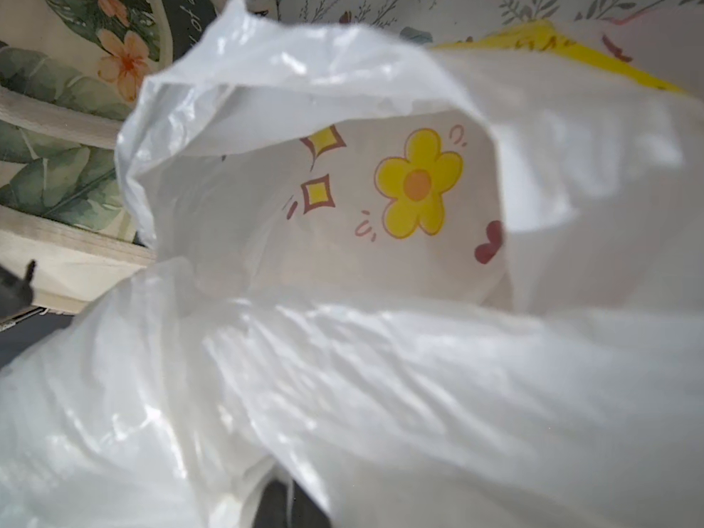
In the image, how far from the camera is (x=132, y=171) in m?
0.104

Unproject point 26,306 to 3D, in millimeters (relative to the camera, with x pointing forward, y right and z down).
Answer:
(87, -64, 8)

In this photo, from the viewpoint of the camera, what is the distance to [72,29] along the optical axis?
0.808 ft

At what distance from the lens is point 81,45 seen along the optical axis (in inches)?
9.85

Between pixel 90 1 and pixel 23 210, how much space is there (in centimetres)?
12.1

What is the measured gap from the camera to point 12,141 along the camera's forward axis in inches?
9.17

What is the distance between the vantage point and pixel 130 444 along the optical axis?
0.295 feet

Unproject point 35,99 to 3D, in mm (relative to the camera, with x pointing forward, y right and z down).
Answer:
(234, -170, -83)

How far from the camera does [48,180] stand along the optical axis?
0.834 ft

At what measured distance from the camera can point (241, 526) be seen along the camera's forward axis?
0.083 metres

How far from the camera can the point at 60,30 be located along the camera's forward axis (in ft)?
0.789

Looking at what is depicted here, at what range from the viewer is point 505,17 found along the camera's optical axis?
294mm

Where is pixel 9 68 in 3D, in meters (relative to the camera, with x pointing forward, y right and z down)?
(0.221, -0.175, -0.094)
